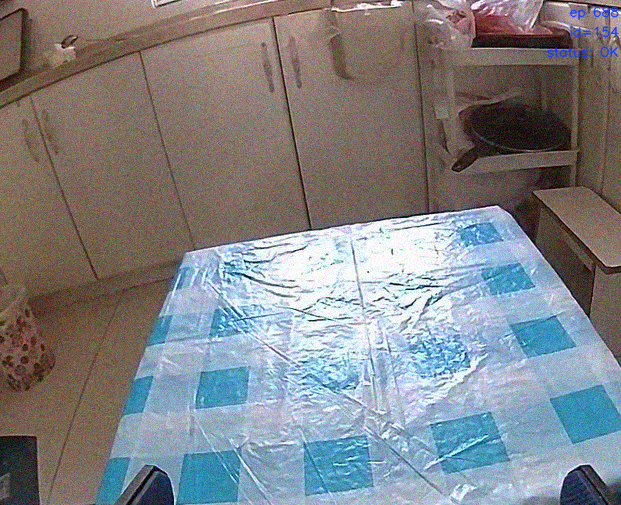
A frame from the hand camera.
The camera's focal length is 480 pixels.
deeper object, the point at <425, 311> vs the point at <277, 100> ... point at <277, 100>
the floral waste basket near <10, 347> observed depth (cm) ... 115
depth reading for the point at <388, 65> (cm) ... 115
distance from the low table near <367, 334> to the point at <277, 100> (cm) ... 95
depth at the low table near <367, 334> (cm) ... 51
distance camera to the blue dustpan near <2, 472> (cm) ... 93
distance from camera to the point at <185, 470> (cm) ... 38
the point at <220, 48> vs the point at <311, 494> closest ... point at <311, 494>
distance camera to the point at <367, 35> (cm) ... 109
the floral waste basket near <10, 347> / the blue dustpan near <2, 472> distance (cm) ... 36
